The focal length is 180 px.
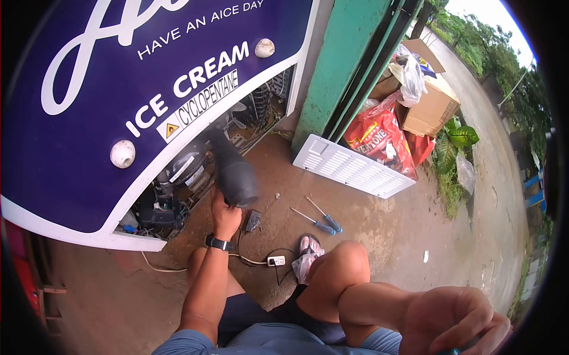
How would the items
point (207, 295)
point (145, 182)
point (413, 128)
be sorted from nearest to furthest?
1. point (145, 182)
2. point (207, 295)
3. point (413, 128)

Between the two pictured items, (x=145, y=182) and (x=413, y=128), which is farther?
(x=413, y=128)

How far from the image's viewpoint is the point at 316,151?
777 mm

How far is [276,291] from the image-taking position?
72.6cm

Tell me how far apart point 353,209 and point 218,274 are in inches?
31.03

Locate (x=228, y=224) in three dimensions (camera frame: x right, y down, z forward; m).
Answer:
(-0.119, 0.115, 0.403)

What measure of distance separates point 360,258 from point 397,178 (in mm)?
598

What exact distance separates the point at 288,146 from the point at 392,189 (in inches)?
24.84

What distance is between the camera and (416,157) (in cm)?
91.0

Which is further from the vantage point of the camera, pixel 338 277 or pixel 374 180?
pixel 374 180

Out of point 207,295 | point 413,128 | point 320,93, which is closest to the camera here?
point 207,295

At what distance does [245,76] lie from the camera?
0.985 feet

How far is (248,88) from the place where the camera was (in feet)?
1.129

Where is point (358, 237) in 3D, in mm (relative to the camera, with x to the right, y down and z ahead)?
(424, 335, 871)

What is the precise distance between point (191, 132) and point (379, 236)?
103.8cm

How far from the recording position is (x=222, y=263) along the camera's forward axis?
37.4 cm

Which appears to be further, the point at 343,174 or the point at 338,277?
the point at 343,174

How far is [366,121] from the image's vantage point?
586mm

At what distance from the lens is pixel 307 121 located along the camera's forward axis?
689mm

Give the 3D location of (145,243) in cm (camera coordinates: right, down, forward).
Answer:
(-32.9, 16.7, 33.3)

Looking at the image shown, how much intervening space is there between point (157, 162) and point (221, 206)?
192mm

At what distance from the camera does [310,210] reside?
0.880 meters

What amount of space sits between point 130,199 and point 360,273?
49.2 cm
